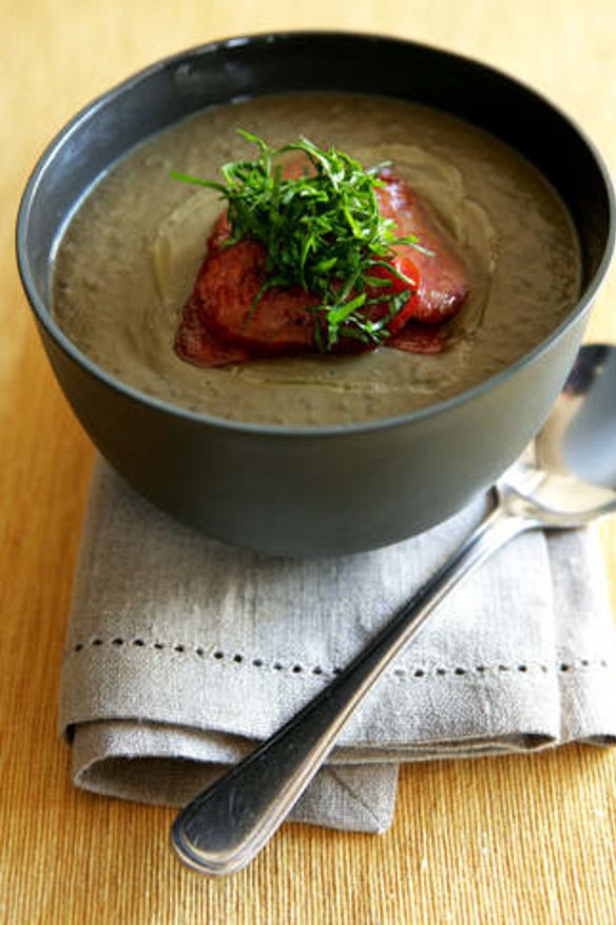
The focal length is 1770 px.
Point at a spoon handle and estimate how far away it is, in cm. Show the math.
Location: (311, 730)
Endpoints: (191, 866), (511, 514)
Size in the image = √((511 - 191)² + (866 - 514)²) = 476 px
True size ≈ 9.5 cm
Distance = focal length · true size / size in the image = 1770 · 9.5 / 476 = 35.3 cm
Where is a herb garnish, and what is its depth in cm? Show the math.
Location: (319, 234)
Endpoints: (238, 129), (388, 319)
Size in the image = √((388 - 238)² + (319 - 129)²) = 242 px
True size ≈ 5.1 cm
Distance = focal length · true size / size in the image = 1770 · 5.1 / 242 = 37.3 cm
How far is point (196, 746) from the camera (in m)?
0.364
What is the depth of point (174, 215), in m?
0.405
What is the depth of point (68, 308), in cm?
38.6
